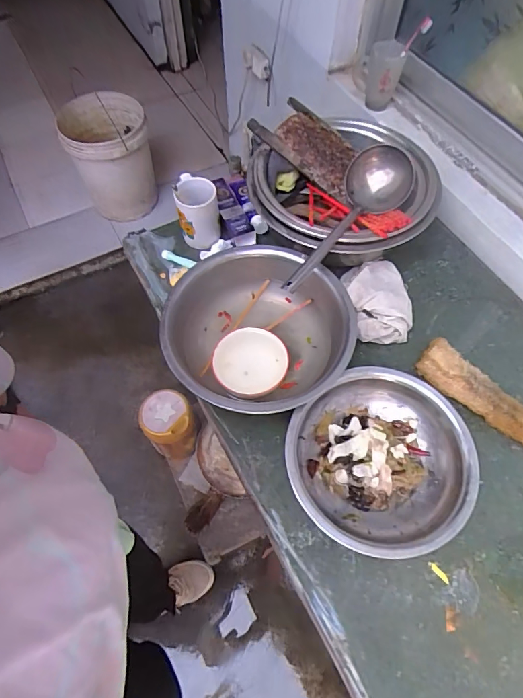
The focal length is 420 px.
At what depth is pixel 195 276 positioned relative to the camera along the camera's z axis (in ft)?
2.550

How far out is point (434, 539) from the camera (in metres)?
0.568

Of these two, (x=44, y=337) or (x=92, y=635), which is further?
(x=44, y=337)

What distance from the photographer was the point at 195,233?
2.937ft

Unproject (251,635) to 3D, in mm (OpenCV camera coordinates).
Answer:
(-29, 792, 1163)

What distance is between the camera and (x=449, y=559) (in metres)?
0.613

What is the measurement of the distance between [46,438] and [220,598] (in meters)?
1.085

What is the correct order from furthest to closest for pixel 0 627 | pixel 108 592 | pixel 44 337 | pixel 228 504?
pixel 44 337 → pixel 228 504 → pixel 108 592 → pixel 0 627

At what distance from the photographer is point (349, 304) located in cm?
72.3

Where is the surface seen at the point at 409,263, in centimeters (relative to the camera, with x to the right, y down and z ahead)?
(30.4, -17.6, 86.1)

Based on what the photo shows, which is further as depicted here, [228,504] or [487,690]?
[228,504]

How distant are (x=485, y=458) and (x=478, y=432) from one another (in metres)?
0.043

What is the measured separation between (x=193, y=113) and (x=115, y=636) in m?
2.534

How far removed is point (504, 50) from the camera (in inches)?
31.39

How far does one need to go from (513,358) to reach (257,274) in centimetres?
49.6

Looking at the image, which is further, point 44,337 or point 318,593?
point 44,337

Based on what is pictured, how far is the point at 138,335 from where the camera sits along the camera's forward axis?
160.2 centimetres

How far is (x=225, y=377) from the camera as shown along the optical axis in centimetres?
73.3

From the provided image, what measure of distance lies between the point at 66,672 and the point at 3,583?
0.070m

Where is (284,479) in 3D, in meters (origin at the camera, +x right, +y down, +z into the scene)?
(0.036, 0.206, 0.664)

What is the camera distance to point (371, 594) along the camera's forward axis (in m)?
0.596

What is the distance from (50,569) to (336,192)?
29.88 inches

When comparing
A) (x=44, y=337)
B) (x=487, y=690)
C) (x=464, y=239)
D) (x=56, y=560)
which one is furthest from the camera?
(x=44, y=337)
